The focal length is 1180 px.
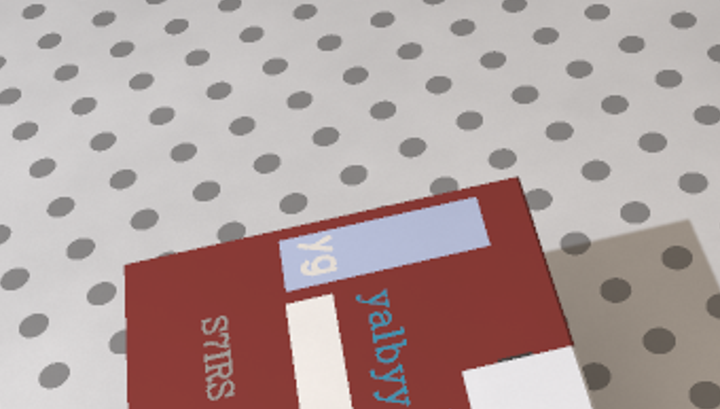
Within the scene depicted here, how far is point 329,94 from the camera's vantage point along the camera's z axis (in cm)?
39.7

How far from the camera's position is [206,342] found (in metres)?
0.27

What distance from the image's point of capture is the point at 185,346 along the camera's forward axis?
0.27m

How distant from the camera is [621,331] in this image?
12.30 inches

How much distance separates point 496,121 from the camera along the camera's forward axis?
0.38 meters

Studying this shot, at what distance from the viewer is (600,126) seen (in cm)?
36.6
